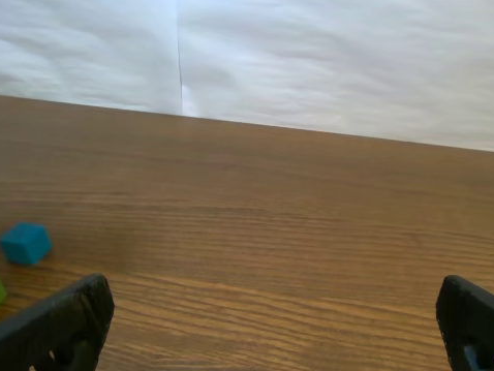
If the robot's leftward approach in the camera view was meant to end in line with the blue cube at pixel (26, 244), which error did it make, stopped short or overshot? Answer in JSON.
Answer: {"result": "stopped short"}
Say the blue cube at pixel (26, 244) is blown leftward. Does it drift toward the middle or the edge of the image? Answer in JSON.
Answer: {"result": "the edge"}
